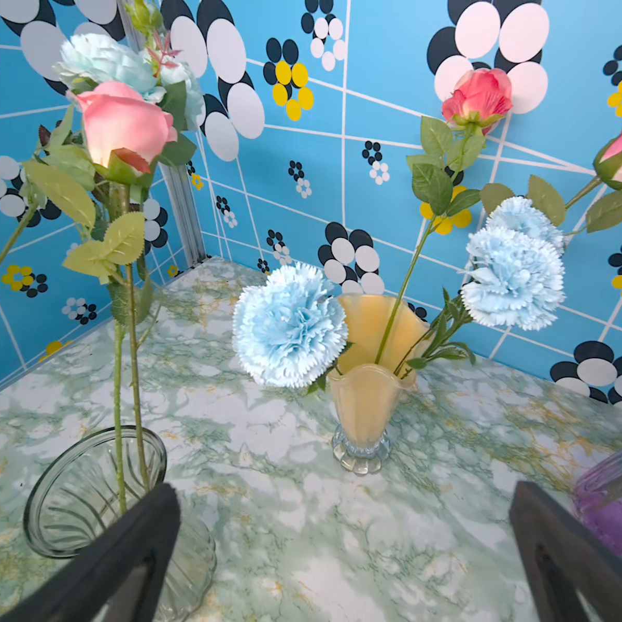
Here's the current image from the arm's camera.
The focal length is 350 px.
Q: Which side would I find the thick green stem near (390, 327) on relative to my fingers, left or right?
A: right
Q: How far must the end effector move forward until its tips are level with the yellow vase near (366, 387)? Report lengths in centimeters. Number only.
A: 23.6
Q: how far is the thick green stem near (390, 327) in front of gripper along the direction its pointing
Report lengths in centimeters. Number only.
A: 32.8
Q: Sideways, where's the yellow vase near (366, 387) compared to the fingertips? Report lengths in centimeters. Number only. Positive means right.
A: 3.1
